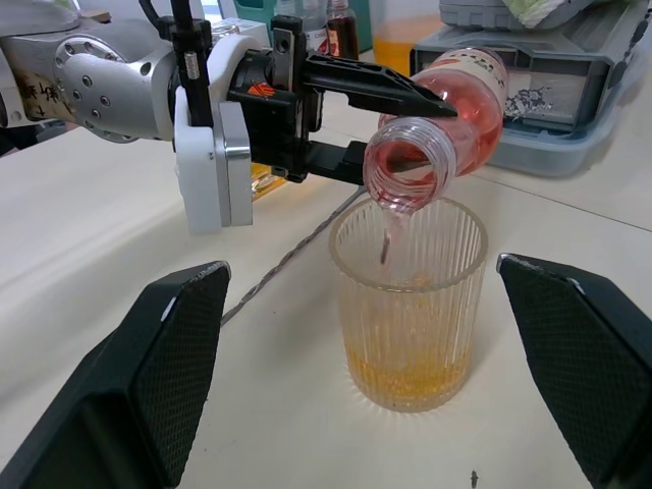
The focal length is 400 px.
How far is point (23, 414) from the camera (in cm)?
22.7
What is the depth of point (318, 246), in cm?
31.4
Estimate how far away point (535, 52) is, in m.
0.322
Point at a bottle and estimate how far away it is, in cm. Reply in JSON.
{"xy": [342, 30], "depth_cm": 54.1}
